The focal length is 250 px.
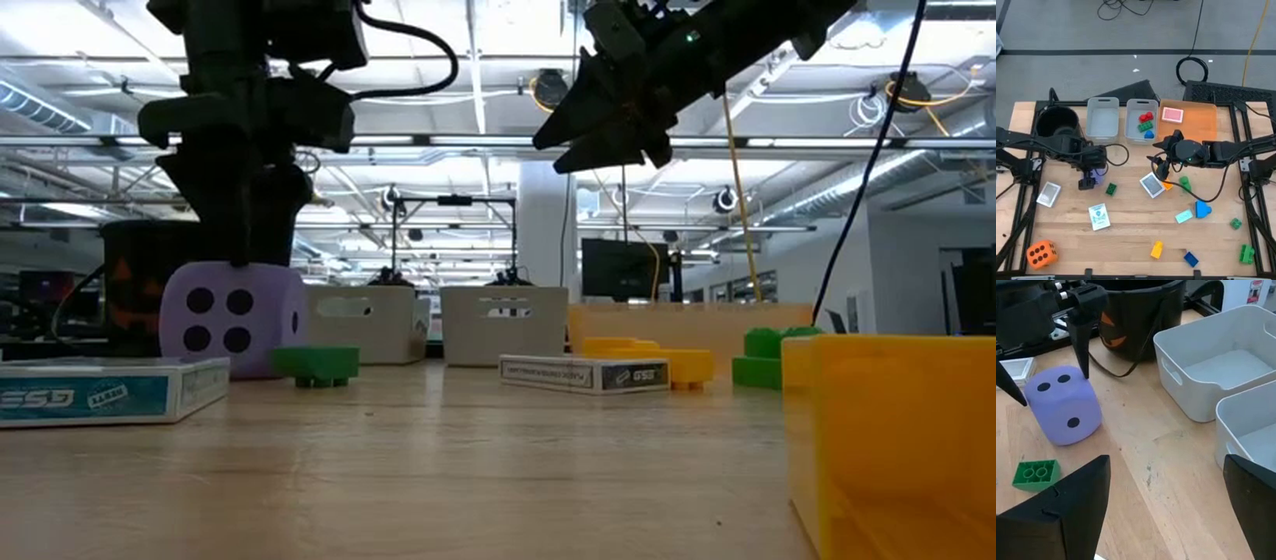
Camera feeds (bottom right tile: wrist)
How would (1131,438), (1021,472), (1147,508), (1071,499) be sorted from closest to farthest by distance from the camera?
1. (1071,499)
2. (1147,508)
3. (1021,472)
4. (1131,438)

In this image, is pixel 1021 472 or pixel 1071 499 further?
pixel 1021 472

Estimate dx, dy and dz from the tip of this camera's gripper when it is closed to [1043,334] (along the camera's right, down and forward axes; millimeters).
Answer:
(-91, -91, 104)

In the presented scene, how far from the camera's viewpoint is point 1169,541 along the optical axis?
254 mm

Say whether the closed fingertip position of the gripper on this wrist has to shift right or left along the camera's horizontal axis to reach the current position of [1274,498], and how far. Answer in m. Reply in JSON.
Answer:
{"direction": "right", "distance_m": 0.026}

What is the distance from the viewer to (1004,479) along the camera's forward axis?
328mm

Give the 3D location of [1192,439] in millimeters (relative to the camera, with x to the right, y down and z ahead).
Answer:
(77, 26, 340)

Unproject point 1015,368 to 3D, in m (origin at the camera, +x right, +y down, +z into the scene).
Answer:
(-0.222, -0.095, 0.467)

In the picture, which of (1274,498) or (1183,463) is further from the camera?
(1183,463)

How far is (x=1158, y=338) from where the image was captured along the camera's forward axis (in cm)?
37.8

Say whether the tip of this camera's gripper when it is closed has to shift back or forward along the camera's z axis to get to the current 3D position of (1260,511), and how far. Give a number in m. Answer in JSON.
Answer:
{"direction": "back", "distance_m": 0.032}

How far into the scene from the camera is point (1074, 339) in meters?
0.29

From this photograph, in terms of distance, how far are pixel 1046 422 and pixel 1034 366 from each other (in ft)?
0.72

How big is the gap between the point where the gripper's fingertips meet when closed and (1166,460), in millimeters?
215

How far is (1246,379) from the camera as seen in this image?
404mm

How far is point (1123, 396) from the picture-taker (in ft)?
1.35

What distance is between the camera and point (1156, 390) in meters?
0.41

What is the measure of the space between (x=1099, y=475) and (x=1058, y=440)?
0.27m

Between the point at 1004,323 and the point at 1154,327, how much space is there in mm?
245

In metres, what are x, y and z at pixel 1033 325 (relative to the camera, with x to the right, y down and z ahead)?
(-0.083, -0.076, 0.204)

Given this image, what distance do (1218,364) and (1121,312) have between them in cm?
18.8

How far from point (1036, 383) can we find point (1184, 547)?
0.26 m

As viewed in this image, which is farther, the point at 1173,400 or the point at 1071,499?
the point at 1173,400

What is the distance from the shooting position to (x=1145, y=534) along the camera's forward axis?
0.859 feet

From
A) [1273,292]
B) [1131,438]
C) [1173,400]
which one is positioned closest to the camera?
[1131,438]

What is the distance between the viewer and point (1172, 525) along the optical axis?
265 mm

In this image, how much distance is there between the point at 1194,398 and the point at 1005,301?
0.747ft
